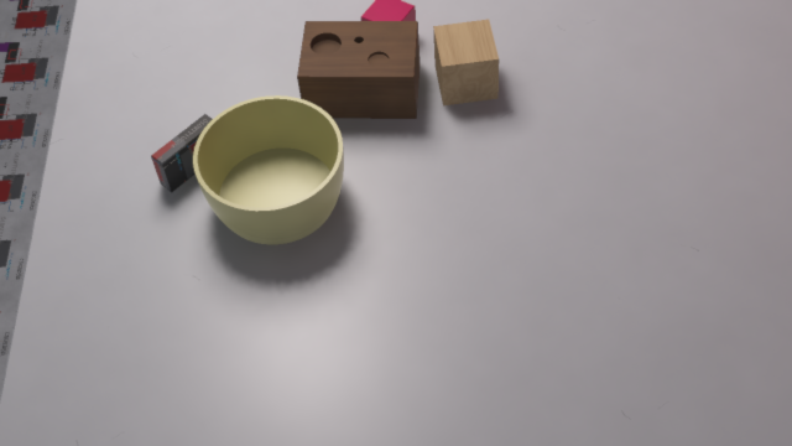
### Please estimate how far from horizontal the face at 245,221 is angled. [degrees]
85

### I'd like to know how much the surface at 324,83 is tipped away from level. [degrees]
89

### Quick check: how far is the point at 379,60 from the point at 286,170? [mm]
116

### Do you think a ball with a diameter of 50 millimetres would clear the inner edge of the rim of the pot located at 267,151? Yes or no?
Yes.

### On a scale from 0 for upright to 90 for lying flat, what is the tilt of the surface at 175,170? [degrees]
0

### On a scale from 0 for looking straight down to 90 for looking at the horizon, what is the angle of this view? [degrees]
37

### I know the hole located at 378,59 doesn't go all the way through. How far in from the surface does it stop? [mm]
3

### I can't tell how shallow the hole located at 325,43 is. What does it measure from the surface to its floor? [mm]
8

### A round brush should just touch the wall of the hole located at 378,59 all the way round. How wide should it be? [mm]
17

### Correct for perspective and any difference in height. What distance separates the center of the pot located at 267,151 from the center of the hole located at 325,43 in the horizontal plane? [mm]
124

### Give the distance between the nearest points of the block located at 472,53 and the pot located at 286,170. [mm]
104

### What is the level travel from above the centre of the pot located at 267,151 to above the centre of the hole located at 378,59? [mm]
127

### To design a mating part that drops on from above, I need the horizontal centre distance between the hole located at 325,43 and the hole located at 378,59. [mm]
47

